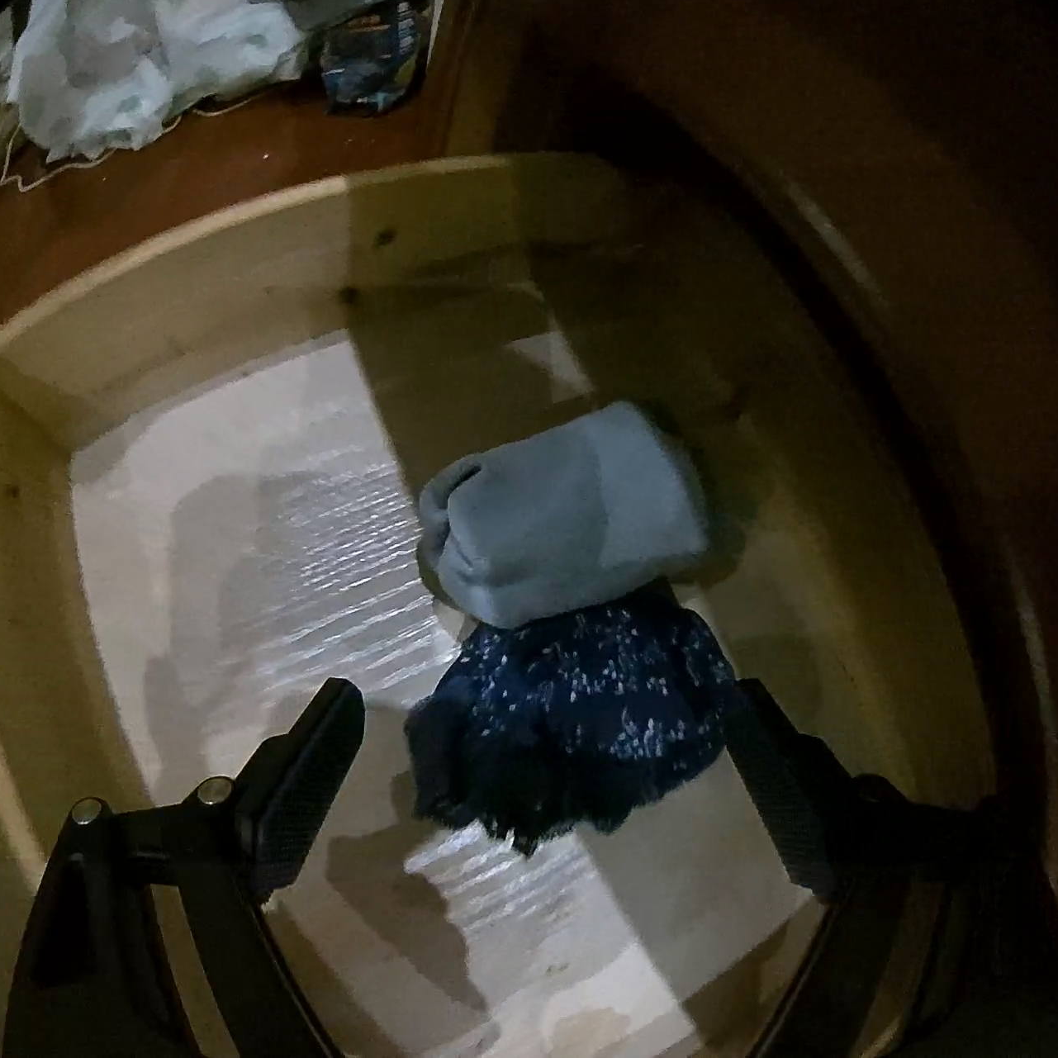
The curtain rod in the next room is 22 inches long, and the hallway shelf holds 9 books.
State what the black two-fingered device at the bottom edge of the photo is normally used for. It is normally used for gripping and picking up objects.
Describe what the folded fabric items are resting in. They are resting on the pale bottom of an open wooden drawer or box.
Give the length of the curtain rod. 22 inches
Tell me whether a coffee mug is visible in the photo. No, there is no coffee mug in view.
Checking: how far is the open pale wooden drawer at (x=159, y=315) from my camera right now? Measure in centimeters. 11.5 cm
